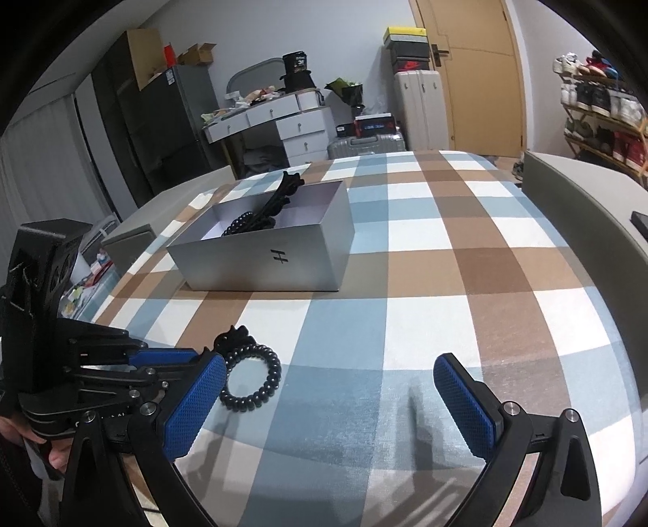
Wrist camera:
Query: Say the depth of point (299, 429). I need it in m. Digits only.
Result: 0.128
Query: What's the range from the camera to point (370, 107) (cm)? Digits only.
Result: 143.2
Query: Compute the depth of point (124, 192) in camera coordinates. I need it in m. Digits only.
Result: 2.024
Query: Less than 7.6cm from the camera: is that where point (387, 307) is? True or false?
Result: false
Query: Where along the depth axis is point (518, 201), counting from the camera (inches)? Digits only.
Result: 10.4
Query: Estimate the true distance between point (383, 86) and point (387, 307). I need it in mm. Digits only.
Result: 2113
